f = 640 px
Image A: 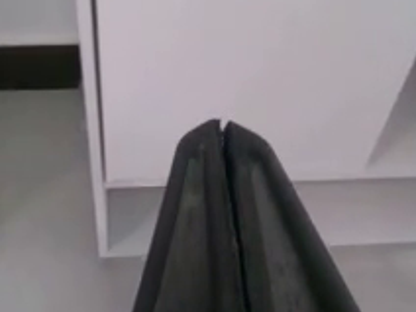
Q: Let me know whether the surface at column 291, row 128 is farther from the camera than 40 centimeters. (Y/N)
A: Y.
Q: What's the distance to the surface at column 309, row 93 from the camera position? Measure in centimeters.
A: 53.0
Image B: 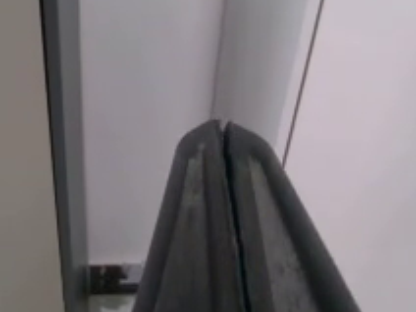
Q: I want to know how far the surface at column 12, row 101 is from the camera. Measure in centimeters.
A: 51.9
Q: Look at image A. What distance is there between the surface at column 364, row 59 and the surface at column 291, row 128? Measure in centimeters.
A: 8.9
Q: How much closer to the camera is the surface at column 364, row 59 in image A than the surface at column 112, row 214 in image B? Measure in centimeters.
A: 47.4
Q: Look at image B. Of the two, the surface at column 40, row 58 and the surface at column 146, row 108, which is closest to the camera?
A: surface at column 40, row 58
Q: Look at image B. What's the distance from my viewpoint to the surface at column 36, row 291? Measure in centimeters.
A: 64.4
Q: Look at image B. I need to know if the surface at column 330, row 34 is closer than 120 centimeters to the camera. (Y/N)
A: Y.
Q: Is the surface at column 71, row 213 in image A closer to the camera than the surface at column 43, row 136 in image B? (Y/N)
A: N.
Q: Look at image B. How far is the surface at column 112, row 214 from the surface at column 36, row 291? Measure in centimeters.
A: 34.2
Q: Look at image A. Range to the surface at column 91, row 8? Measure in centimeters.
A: 44.0
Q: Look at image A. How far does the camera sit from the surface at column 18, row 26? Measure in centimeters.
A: 78.4
